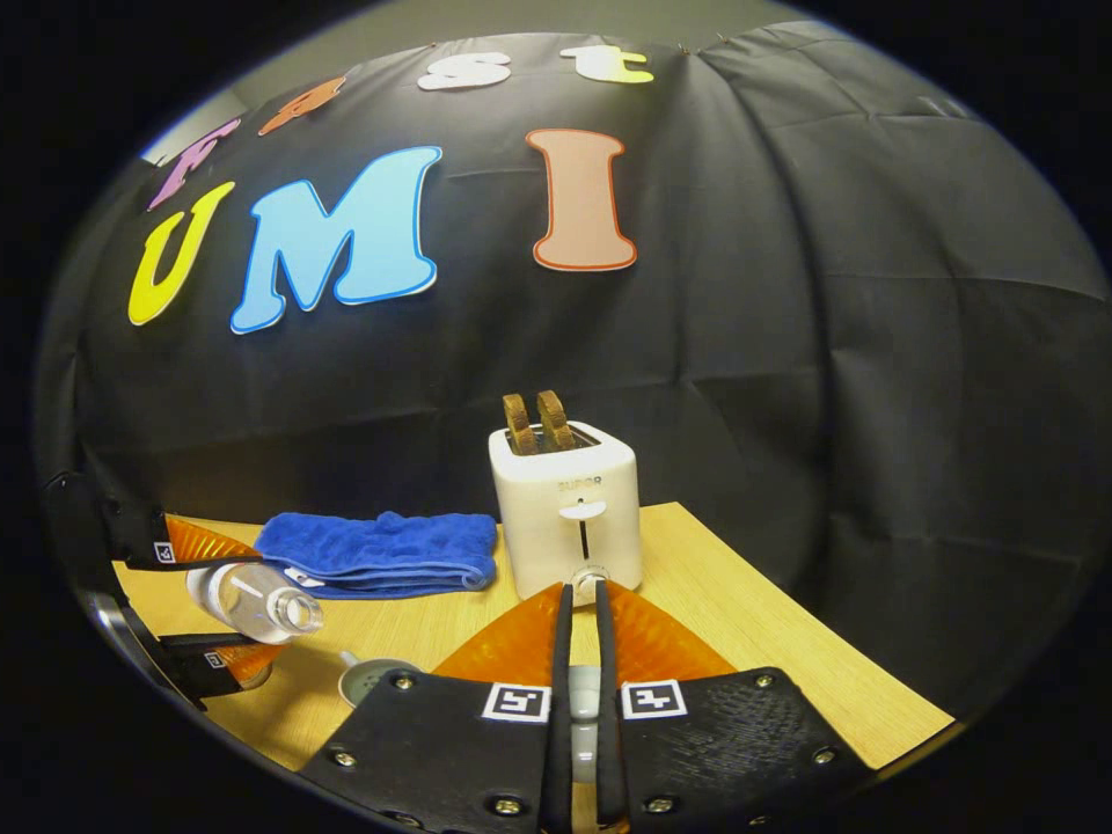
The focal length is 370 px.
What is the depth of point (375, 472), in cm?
47.6
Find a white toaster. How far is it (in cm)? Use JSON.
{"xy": [564, 490], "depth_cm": 28.4}
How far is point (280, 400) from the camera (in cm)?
41.4
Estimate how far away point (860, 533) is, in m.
0.395
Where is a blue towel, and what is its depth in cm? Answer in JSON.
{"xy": [395, 557], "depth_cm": 36.6}
